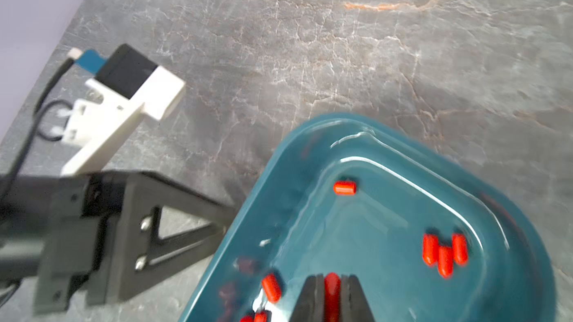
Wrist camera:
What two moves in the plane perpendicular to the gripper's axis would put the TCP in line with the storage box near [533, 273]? Shift 9.9 cm right and 2.7 cm down.
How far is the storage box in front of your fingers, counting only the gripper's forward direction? 3.1 cm more.
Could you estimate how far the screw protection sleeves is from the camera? About 8.6 cm.
